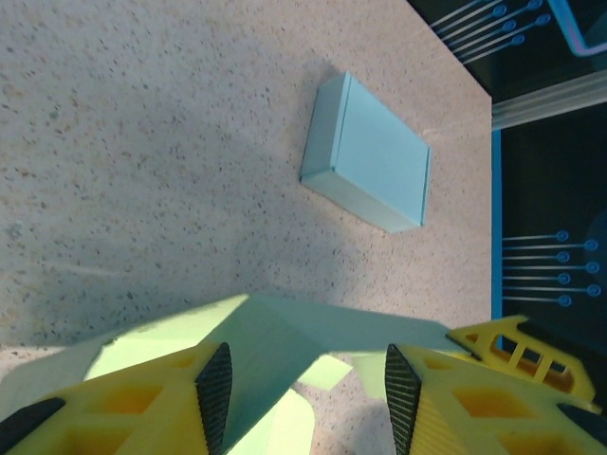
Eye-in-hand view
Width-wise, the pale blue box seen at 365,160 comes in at 11.3 cm.
